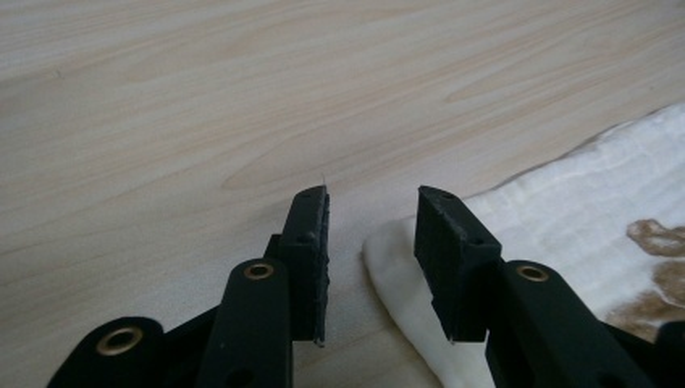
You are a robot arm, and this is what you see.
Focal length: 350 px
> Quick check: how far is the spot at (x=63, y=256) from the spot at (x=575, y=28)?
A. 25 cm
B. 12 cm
A
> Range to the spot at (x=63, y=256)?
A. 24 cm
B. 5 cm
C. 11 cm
C
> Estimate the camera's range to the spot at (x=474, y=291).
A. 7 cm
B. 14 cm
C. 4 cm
A
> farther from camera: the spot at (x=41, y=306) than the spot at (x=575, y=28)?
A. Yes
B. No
B
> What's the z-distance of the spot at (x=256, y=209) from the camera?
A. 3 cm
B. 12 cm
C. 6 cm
B
